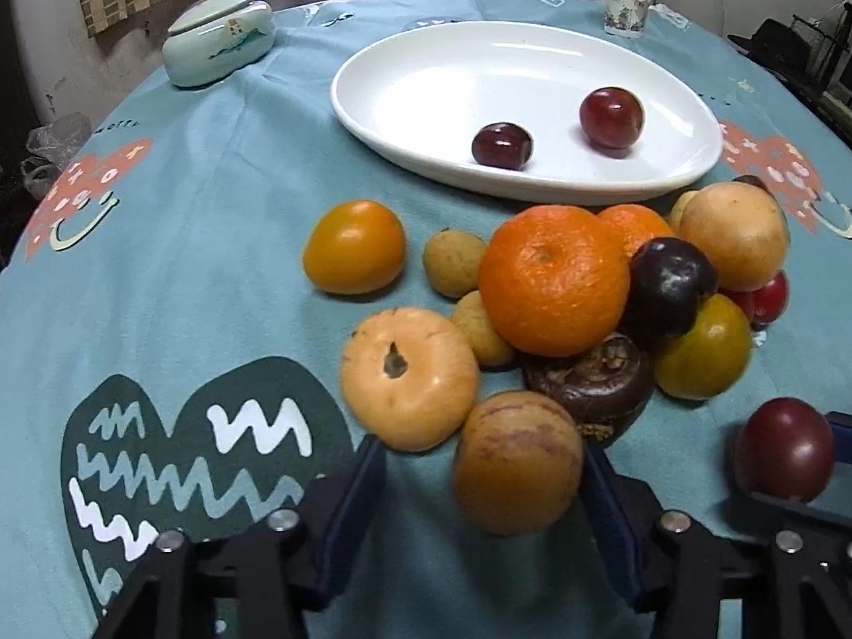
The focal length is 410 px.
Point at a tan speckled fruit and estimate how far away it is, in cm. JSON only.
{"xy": [518, 461], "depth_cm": 9.3}
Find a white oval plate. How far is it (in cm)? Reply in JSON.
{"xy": [413, 82], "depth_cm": 25.8}
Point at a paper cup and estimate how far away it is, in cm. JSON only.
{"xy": [624, 4], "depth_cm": 36.2}
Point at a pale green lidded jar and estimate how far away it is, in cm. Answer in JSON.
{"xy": [219, 38], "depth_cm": 26.3}
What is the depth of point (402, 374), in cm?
11.9
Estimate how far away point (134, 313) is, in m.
0.15
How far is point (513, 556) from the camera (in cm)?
11.2
